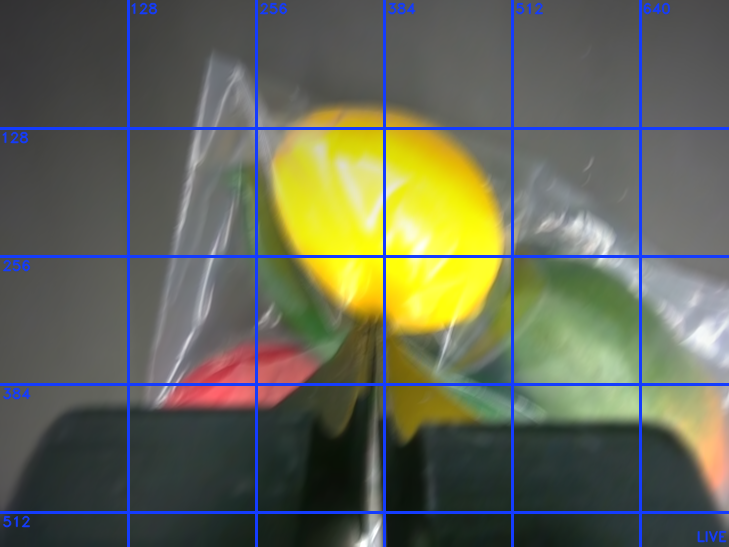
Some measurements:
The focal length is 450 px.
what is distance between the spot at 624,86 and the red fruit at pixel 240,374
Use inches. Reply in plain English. The spot at 624,86 and the red fruit at pixel 240,374 are 7.5 inches apart.
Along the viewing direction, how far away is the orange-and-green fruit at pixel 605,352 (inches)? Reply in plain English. The orange-and-green fruit at pixel 605,352 appears at a camera distance of 6.6 inches.
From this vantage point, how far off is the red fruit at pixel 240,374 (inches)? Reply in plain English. From the look of it, the red fruit at pixel 240,374 is 5.8 inches from the camera.
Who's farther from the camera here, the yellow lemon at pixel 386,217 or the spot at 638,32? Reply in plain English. When the yellow lemon at pixel 386,217 and the spot at 638,32 are compared by camera distance, the farther is the spot at 638,32.
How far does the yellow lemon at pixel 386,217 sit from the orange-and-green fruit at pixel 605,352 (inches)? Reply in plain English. The direct distance between the orange-and-green fruit at pixel 605,352 and the yellow lemon at pixel 386,217 works out to 4.1 inches.
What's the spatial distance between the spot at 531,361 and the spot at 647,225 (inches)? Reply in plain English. distance from the spot at 531,361 to the spot at 647,225 is roughly 3.4 inches
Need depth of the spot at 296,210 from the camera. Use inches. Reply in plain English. The distance between the camera and the spot at 296,210 comes out to 5.5 inches.
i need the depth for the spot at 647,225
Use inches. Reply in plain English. The depth of the spot at 647,225 is 7.7 inches.
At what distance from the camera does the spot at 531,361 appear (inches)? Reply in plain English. Relative to the camera, the spot at 531,361 sits at a depth of 6.7 inches.
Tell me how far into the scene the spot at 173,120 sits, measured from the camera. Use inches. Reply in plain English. Seen from the camera, the spot at 173,120 lies at a depth of 6.9 inches.
